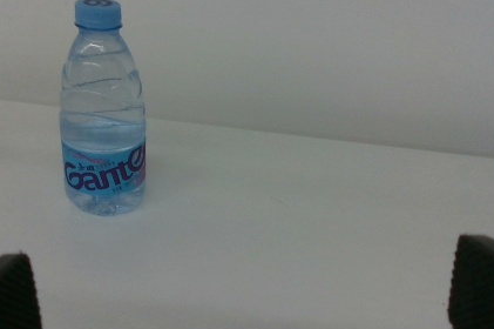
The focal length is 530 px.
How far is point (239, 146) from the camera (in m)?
0.57
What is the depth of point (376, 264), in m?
0.42
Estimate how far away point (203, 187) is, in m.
0.49
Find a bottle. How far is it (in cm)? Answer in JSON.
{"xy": [101, 84], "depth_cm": 38.0}
